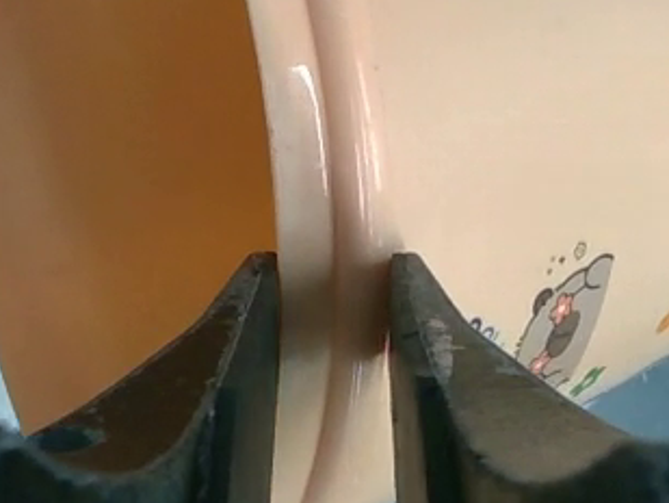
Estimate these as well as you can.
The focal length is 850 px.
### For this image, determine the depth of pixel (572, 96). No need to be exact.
Roughly 17 cm

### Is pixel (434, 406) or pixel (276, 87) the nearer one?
Pixel (434, 406)

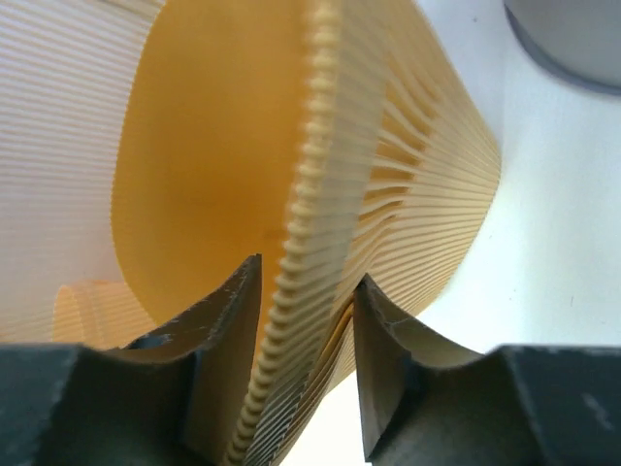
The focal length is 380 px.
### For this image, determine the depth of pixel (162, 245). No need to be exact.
Roughly 25 cm

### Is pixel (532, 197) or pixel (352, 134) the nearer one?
Pixel (352, 134)

